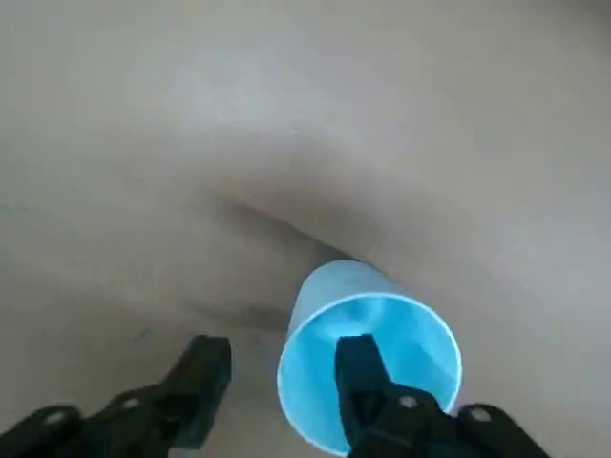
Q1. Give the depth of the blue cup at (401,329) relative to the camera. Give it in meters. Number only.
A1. 0.212

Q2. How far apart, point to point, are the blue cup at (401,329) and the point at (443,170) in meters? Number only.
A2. 0.098

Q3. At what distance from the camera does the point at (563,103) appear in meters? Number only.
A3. 0.217

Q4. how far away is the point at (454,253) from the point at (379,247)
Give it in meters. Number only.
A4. 0.049

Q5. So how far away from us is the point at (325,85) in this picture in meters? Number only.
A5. 0.208

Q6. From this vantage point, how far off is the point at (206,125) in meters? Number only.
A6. 0.209

